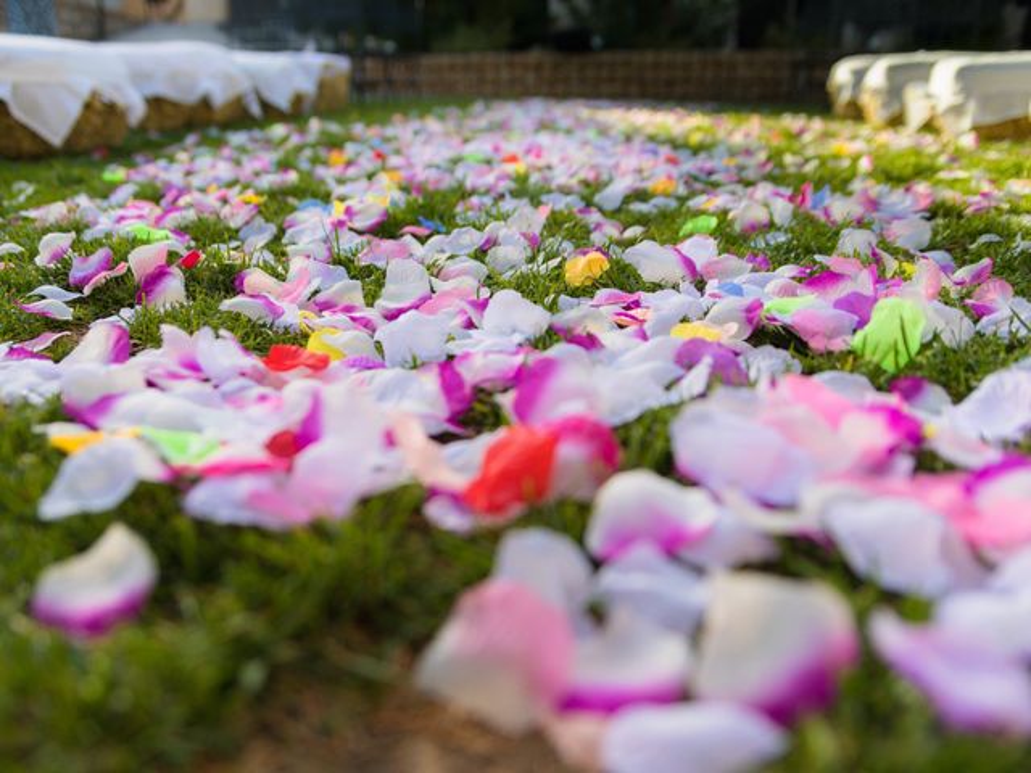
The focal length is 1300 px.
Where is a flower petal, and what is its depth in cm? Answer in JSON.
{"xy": [97, 585], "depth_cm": 39.9}
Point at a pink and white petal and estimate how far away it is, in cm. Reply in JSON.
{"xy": [774, 644], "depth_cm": 37.6}
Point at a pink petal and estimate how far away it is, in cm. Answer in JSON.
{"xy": [500, 656], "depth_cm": 38.1}
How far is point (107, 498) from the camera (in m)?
0.420
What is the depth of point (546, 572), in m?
0.395
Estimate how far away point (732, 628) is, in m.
0.378
